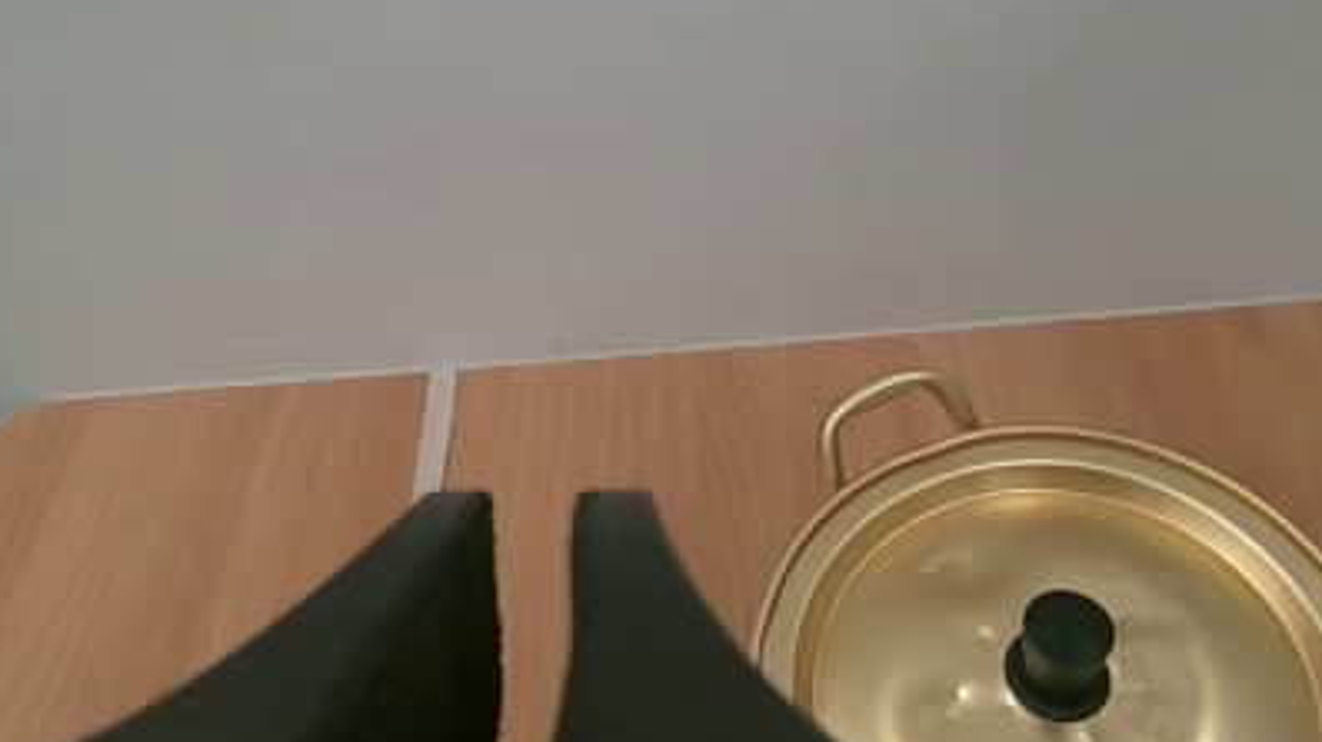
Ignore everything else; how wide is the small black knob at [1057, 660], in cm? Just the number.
2.4
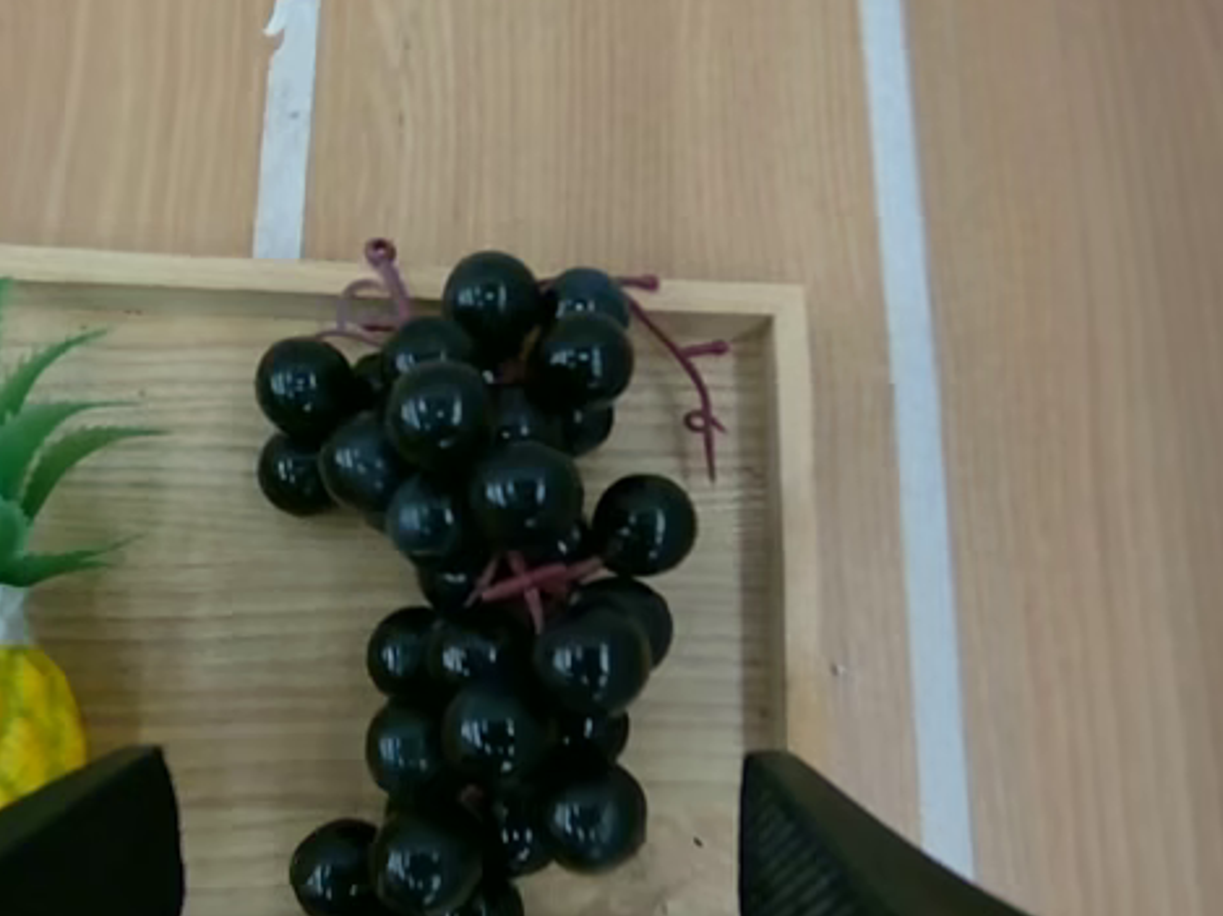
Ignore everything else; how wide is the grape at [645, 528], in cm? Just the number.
2.1
